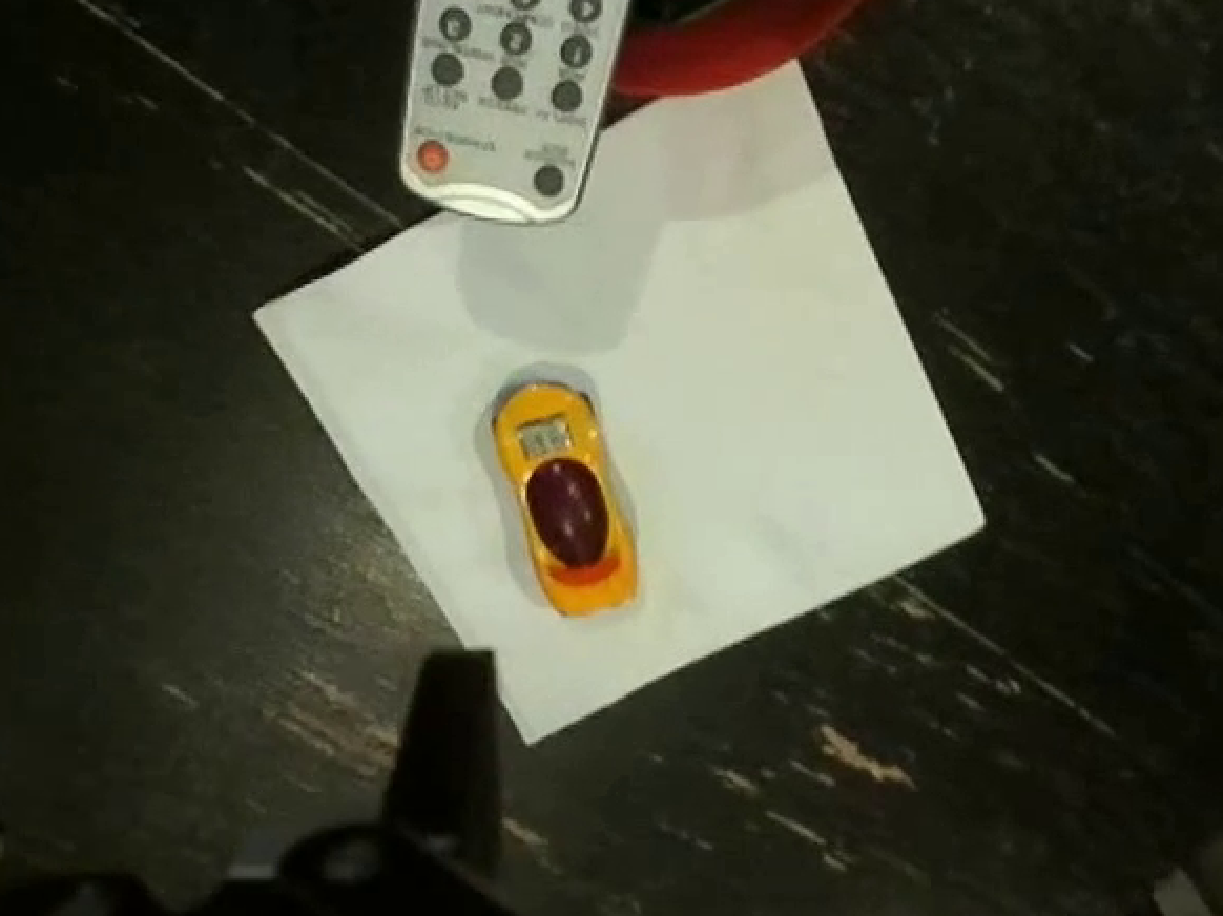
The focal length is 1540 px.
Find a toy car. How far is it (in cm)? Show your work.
Position in the image: (593, 589)
Endpoints: (532, 383), (598, 612)
Span in pixels = √((598 - 532)² + (612 - 383)²) = 238 px
Actual span ≈ 7.2 cm
Depth = focal length · actual span / span in pixels = 1540 · 7.2 / 238 = 46.6 cm
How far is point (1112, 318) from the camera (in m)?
0.457
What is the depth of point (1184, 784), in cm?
53.4
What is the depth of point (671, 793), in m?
0.520
